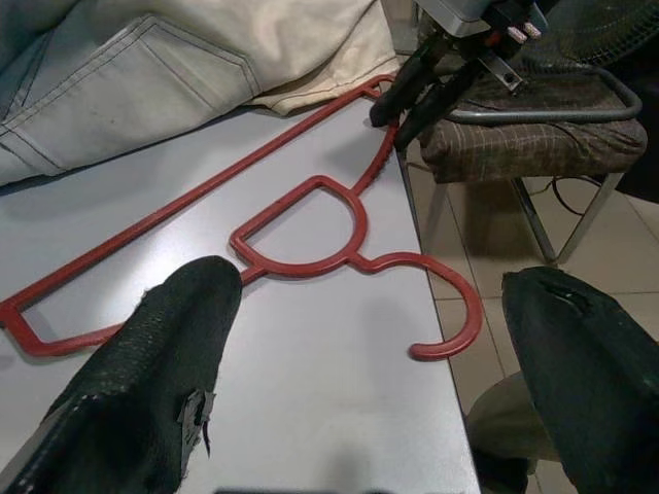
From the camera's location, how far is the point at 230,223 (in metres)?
0.260

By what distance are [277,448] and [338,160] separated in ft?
0.642

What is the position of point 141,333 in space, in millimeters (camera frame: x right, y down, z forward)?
(-30, 14, 67)

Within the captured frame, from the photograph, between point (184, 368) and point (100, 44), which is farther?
point (100, 44)

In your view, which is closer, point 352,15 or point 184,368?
point 184,368

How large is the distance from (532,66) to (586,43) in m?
0.098

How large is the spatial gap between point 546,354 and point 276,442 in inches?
5.06

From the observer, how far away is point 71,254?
245 millimetres

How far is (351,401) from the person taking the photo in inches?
7.27

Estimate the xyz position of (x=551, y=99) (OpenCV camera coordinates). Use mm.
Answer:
(457, -306, 843)

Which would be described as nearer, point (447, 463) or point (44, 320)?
point (447, 463)

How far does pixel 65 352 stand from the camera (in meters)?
0.199

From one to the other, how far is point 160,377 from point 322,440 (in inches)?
5.06

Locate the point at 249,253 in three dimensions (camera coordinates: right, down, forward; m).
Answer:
(-0.045, 0.003, 0.238)

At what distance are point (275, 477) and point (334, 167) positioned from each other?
0.650ft

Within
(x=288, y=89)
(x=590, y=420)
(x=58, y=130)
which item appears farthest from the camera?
(x=288, y=89)

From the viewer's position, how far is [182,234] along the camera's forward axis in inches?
10.01

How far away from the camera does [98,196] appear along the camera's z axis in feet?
0.913

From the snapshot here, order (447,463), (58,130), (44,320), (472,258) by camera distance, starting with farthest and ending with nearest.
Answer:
(472,258) → (58,130) → (44,320) → (447,463)

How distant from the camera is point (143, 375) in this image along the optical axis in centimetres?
6.1

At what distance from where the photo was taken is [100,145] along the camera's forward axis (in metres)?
0.295

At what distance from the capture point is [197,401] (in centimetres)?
7.8

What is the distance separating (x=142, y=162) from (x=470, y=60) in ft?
0.772
